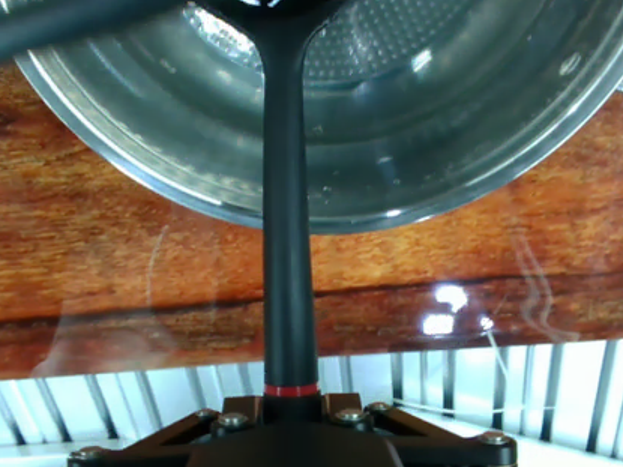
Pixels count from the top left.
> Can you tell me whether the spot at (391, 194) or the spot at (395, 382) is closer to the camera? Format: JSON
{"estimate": "spot at (391, 194)"}
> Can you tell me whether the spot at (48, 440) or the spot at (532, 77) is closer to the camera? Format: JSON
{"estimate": "spot at (532, 77)"}
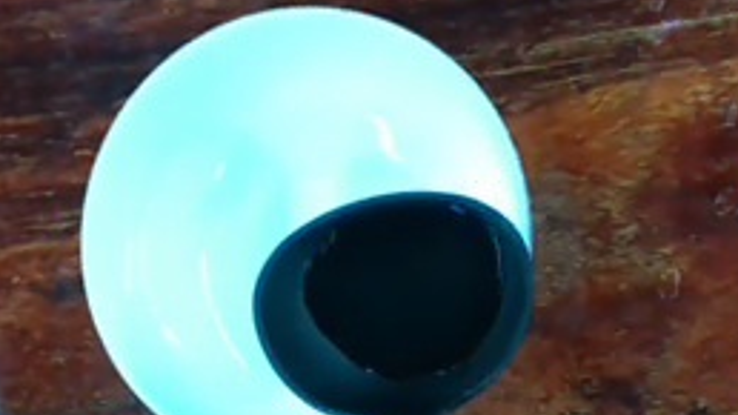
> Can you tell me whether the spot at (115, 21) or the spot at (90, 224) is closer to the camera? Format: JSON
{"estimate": "spot at (90, 224)"}
